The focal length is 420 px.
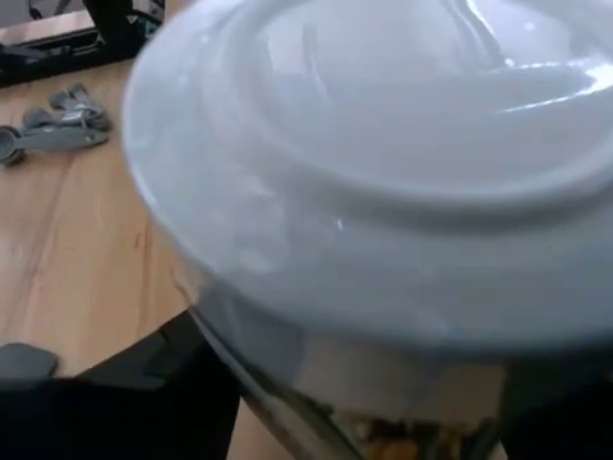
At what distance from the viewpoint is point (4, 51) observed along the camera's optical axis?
523 millimetres

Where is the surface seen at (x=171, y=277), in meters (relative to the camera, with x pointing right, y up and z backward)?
(-0.106, -0.038, -0.331)

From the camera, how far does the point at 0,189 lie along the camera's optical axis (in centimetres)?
42.5

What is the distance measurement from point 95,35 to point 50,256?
0.35m

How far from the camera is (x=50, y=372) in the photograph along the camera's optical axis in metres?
0.29

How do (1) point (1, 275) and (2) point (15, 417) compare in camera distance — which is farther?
(1) point (1, 275)

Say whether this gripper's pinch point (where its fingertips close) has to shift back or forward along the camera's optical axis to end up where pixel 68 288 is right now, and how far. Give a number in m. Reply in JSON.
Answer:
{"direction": "forward", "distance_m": 0.230}

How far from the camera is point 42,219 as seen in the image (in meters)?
0.39

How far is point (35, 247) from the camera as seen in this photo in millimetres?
371

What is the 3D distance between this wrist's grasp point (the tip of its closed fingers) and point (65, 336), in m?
0.29

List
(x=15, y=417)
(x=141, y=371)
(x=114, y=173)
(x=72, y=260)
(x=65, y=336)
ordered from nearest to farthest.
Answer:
1. (x=15, y=417)
2. (x=141, y=371)
3. (x=65, y=336)
4. (x=72, y=260)
5. (x=114, y=173)

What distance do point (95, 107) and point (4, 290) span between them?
221mm

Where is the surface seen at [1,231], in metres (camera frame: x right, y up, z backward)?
(-0.283, -0.002, -0.389)

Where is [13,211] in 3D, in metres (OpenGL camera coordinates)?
(-0.282, 0.018, -0.404)

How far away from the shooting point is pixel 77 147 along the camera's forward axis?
0.45 metres

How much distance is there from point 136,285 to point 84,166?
173mm

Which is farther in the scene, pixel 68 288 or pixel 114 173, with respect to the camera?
pixel 114 173

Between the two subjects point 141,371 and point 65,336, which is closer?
point 141,371

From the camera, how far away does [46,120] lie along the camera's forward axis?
470mm

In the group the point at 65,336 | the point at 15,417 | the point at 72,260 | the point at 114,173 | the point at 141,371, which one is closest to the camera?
the point at 15,417

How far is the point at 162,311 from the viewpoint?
1.029 feet

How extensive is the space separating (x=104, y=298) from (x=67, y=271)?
0.05m

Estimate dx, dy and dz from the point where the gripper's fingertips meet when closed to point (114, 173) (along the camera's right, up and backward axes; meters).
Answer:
(-0.203, 0.075, -0.307)

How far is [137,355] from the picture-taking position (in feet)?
0.21

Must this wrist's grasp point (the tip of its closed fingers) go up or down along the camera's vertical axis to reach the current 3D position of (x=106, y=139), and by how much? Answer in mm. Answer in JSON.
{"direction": "up", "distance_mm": 115}

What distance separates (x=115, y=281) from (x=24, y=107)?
0.32 metres

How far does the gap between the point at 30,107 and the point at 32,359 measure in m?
0.35
